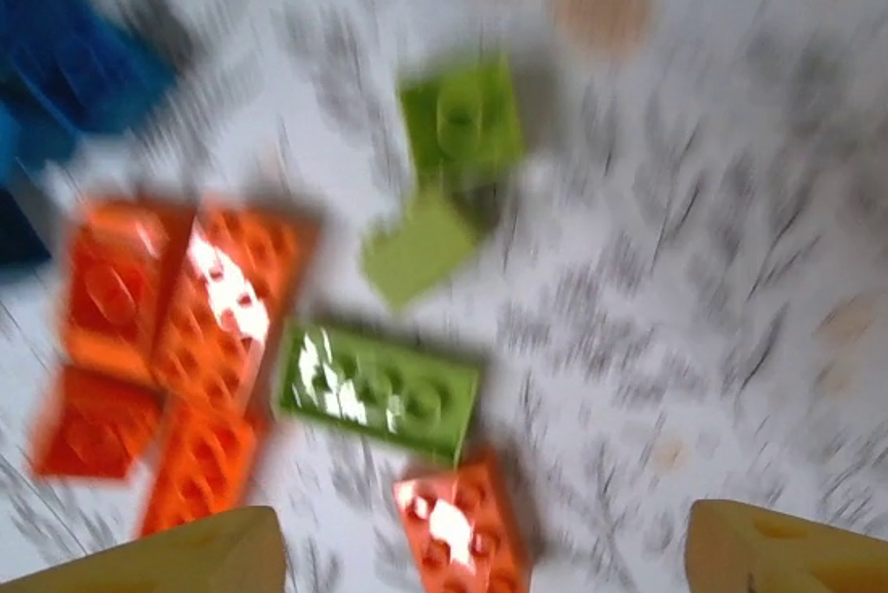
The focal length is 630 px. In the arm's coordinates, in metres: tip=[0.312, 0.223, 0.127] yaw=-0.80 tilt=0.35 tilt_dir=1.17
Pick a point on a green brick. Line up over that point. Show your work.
Green brick: pixel (380, 386)
Going straight down, the gripper lands at: (529, 360)
Error right in the picture ~ -0.048 m
Error up in the picture ~ -0.008 m
Picture right, in the arm's axes = (cos(yaw), sin(yaw)) = (cos(-0.80), sin(-0.80)) = (0.697, -0.717)
Picture up, in the arm's axes = (-sin(yaw), cos(yaw)) = (0.717, 0.697)
Move = error right * picture right + error up * picture up = -0.048 * (0.697, -0.717) + (-0.008) * (0.717, 0.697) = (-0.039, 0.029) m
Goal = tip + move = (0.312, 0.223) + (-0.039, 0.029) = (0.273, 0.252) m
Distance to move = sqrt((-0.039)**2 + 0.029**2) = 0.049 m
Lined up already (within 0.02 m)? 0.049 >= 0.02, so no
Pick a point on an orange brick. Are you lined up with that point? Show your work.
Orange brick: pixel (460, 540)
Going straight down, the gripper lands at: (529, 360)
Error right in the picture ~ -0.022 m
Error up in the picture ~ -0.055 m
Picture right, in the arm's axes = (cos(yaw), sin(yaw)) = (cos(-0.80), sin(-0.80)) = (0.697, -0.717)
Picture up, in the arm's axes = (-sin(yaw), cos(yaw)) = (0.717, 0.697)
Move = error right * picture right + error up * picture up = -0.022 * (0.697, -0.717) + (-0.055) * (0.717, 0.697) = (-0.055, -0.023) m
Goal = tip + move = (0.312, 0.223) + (-0.055, -0.023) = (0.257, 0.200) m
Distance to move = sqrt((-0.055)**2 + (-0.023)**2) = 0.060 m
Lined up (within 0.02 m)? 0.060 >= 0.02, so no
